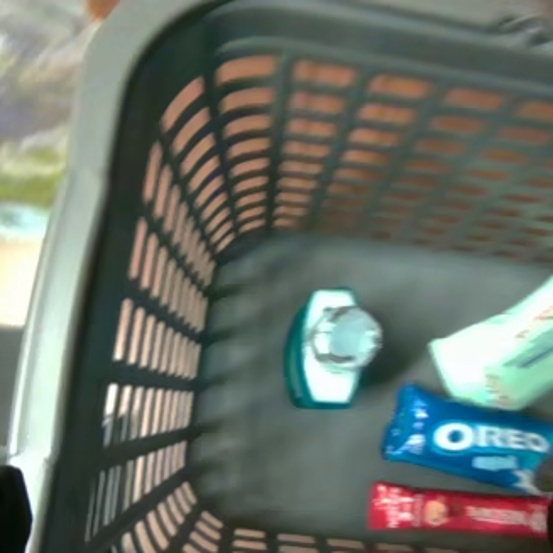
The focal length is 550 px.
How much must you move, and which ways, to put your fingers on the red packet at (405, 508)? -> Looks like 90 millimetres right, 251 millimetres down and 236 millimetres forward.
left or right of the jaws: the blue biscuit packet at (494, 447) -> Pretty sure it's right.
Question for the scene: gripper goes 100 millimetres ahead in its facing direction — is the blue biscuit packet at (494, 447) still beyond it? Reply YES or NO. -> YES
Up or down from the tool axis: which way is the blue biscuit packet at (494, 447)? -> In the gripper's own frame, pointing straight at the blue biscuit packet at (494, 447) requires the gripper to move down.
